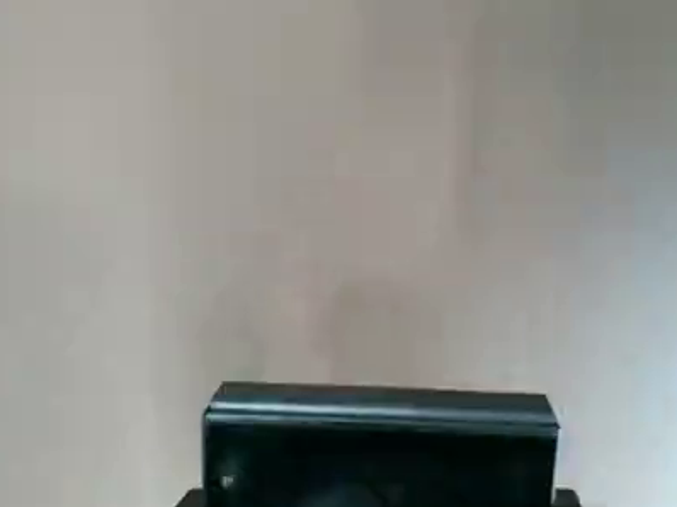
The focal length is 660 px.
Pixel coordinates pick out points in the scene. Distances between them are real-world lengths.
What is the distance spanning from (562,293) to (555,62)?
2.80 inches

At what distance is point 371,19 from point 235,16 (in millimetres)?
40

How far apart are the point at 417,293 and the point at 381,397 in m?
0.070

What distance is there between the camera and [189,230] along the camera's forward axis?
0.210m

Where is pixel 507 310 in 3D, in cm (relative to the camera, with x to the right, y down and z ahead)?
(5.4, 1.8, 20.5)

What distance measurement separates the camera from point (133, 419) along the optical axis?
0.216 m

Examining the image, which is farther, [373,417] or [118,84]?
[118,84]

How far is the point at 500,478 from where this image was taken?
0.426 ft

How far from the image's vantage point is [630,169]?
198 millimetres

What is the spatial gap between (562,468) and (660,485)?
0.035m

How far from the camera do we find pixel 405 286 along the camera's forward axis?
0.677 ft

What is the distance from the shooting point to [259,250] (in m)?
0.209

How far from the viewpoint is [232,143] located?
0.206 metres

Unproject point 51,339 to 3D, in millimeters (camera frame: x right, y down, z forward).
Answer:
(-89, 27, 216)

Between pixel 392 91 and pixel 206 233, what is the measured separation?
71 millimetres

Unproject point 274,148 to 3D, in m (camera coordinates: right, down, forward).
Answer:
(-0.019, -0.031, 0.205)

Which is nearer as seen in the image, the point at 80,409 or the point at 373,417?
the point at 373,417

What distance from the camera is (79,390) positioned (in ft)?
0.710

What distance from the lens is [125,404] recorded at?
216 mm

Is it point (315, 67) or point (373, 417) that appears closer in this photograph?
point (373, 417)

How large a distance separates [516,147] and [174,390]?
131 mm
